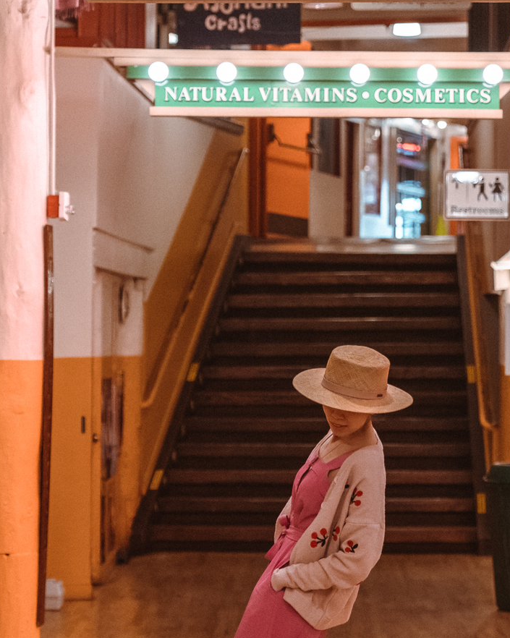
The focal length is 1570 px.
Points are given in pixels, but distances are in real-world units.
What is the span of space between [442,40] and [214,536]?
33.1ft

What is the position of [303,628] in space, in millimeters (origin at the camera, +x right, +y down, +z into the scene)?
(137, 871, 4432)

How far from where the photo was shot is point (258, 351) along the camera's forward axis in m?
14.5

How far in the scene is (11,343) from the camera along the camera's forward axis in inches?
314

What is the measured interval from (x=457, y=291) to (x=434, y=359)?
4.28ft

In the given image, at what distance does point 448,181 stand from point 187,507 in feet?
11.0

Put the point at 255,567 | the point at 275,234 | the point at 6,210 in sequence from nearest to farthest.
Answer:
the point at 6,210, the point at 255,567, the point at 275,234

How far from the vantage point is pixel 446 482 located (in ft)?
42.2

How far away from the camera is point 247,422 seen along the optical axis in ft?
44.5

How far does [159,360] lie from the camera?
1342 centimetres

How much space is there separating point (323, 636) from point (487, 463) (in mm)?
8651

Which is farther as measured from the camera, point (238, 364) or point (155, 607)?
point (238, 364)

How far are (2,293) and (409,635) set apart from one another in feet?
9.87

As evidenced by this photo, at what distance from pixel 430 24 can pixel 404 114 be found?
10371mm

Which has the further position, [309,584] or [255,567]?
[255,567]

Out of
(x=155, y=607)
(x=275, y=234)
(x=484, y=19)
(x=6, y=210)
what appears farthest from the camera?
(x=275, y=234)

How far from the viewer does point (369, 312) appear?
1522 centimetres

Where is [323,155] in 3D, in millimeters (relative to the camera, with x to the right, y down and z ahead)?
(956, -2267, 21829)

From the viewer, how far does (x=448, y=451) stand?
517 inches

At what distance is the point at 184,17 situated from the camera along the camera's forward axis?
12.1m

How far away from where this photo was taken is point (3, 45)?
801 cm

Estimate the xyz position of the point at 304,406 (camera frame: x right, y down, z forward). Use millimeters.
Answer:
(442, 770, 13897)

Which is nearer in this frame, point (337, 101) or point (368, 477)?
point (368, 477)
